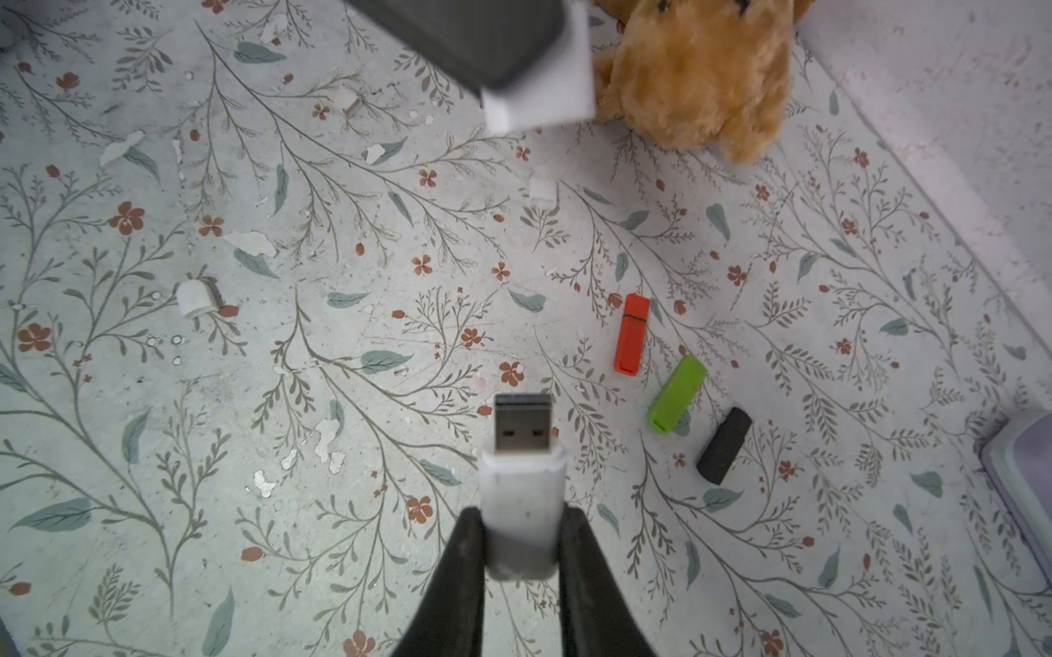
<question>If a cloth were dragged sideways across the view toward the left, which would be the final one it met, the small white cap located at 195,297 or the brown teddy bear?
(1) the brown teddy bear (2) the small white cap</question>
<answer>2</answer>
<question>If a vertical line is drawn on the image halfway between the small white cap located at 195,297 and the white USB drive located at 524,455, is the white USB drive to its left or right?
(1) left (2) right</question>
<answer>2</answer>
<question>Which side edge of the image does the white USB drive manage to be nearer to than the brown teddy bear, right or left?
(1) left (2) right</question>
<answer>1</answer>
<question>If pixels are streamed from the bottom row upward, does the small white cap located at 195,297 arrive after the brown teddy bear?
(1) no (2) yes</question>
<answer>1</answer>
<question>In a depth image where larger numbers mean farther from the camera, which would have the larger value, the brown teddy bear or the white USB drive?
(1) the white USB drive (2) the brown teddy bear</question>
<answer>2</answer>
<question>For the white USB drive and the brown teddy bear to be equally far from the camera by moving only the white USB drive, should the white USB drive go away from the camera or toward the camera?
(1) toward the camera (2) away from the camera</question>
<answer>2</answer>
